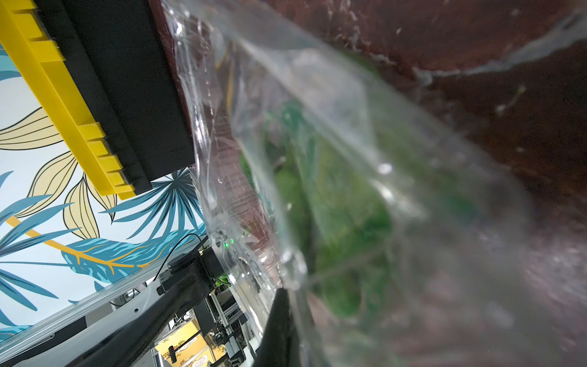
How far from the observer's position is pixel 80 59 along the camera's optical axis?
0.981ft

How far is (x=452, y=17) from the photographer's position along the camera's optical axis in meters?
0.06

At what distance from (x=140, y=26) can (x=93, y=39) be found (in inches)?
2.73

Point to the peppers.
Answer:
[346, 222]

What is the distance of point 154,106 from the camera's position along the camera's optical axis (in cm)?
37.8

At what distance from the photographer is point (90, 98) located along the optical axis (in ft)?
1.04

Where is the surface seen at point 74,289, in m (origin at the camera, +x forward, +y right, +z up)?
(0.589, -0.615, -0.292)

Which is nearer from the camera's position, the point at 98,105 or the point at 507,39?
the point at 507,39

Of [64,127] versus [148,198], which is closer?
[64,127]

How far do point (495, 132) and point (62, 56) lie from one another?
45.8cm

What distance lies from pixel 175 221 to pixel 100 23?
52.9 cm

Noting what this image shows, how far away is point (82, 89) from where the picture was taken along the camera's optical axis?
309 mm

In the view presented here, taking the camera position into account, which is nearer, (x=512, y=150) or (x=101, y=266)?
(x=512, y=150)

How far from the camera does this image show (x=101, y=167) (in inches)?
13.95

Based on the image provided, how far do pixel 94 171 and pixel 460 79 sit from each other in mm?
487

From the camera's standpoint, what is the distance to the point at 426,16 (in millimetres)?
68

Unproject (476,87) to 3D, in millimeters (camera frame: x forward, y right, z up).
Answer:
(65, 60, 27)

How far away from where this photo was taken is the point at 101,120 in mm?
333
